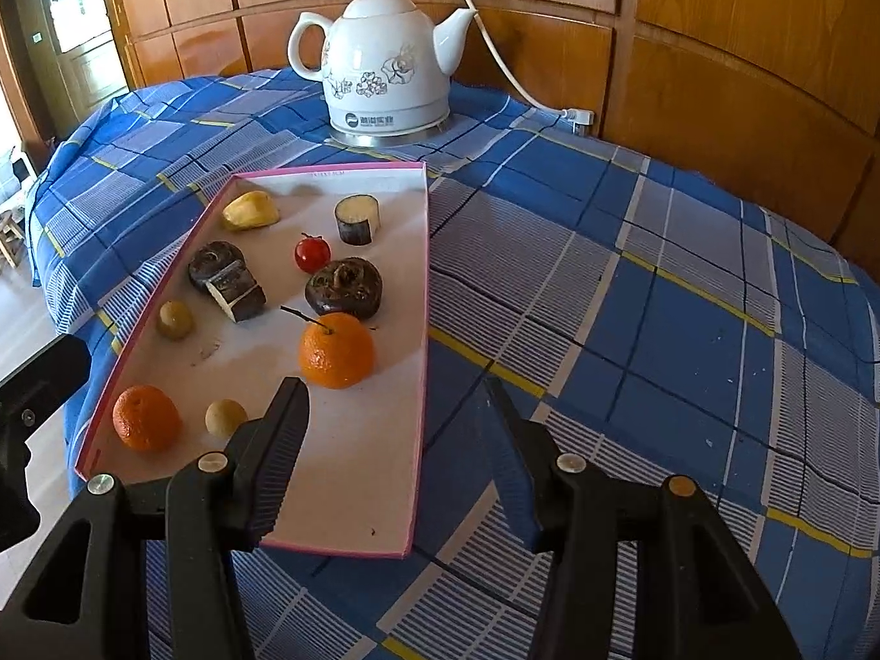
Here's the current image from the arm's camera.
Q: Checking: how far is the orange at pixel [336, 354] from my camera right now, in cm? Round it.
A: 20 cm
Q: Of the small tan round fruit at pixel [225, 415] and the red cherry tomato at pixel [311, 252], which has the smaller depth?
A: the small tan round fruit
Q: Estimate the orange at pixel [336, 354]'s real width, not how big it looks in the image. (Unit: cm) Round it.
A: 4 cm
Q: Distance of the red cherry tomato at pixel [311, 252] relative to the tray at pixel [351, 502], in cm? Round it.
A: 17 cm
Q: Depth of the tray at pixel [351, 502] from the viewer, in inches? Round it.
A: 7 in
